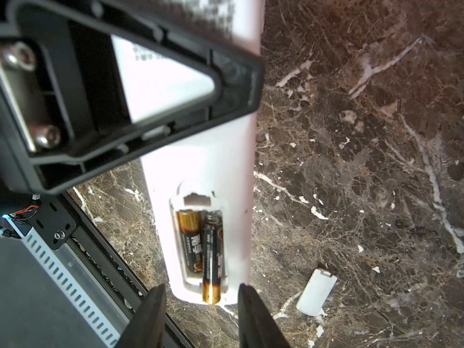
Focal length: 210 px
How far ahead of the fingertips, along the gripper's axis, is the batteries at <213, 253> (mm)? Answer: 15
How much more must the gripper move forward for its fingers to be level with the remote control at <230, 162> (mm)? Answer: 15
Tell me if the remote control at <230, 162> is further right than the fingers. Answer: Yes
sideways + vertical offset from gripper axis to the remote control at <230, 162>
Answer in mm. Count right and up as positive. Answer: (13, 54)
